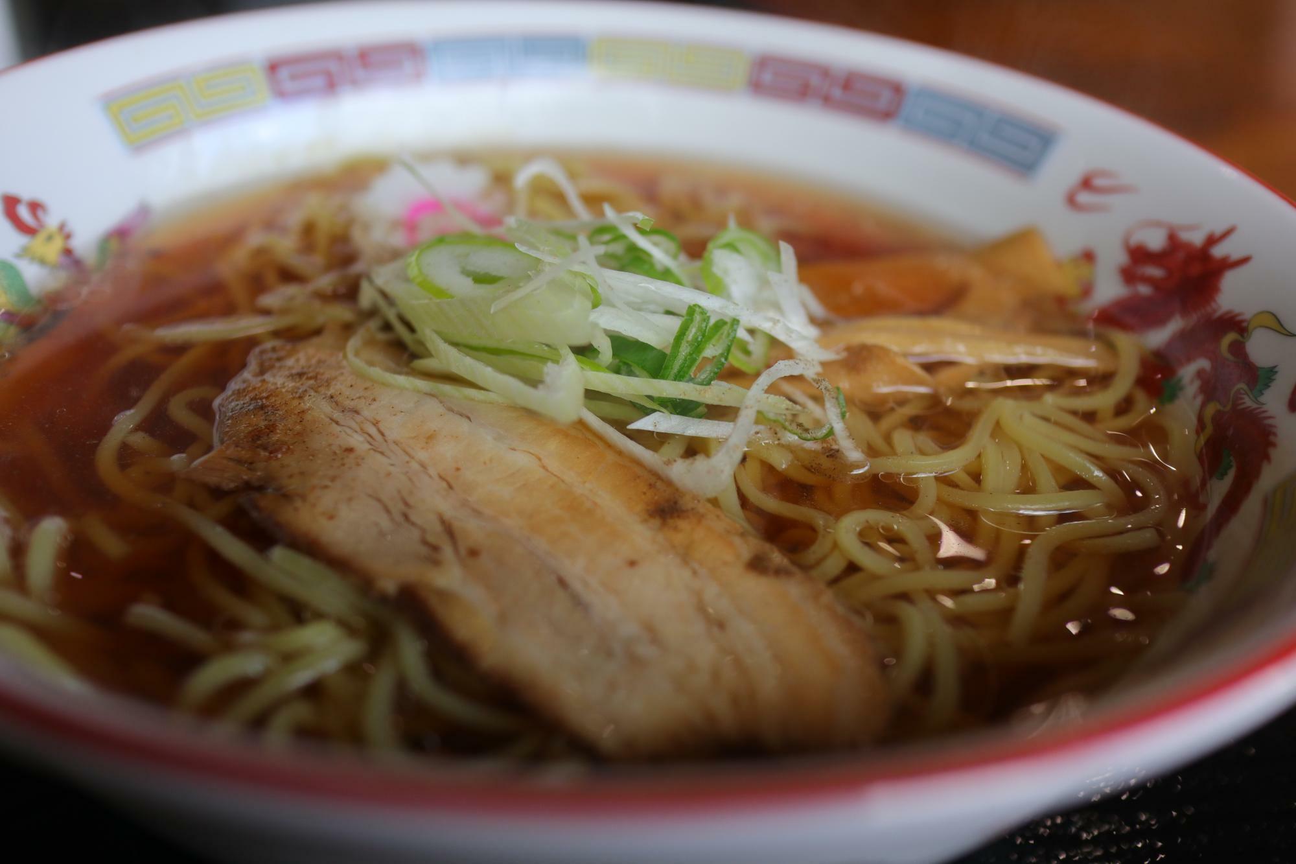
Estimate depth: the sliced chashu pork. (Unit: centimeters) 13.2 centimeters.
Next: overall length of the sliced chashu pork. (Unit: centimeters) 9.0 centimeters.
